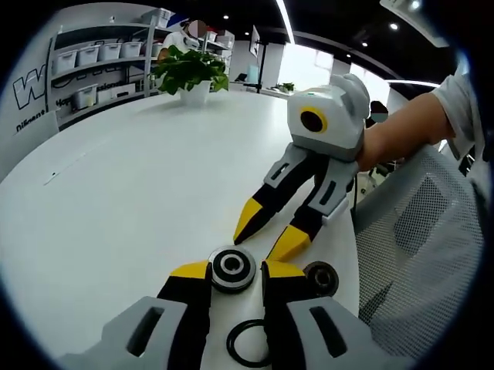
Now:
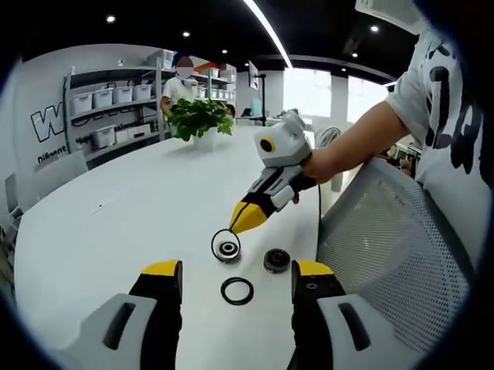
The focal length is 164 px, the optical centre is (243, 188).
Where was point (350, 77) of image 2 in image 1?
[352, 64]
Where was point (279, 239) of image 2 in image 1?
hidden
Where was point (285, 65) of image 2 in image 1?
[288, 41]
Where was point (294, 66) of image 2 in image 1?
[297, 43]
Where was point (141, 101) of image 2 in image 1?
[128, 59]
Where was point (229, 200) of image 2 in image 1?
[226, 168]
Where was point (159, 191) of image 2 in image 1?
[126, 151]
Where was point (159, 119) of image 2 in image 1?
[145, 78]
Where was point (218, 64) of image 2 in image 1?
[216, 29]
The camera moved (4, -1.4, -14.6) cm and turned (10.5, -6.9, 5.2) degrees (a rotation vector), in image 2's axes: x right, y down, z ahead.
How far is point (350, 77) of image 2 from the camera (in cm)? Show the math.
Match in image 1: (352, 64)
Lens distortion: too large to triangulate
Depth by eye ~ 357.8 cm
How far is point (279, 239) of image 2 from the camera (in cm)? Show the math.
Match in image 1: hidden, so can't triangulate
Depth by eye ~ 30.0 cm
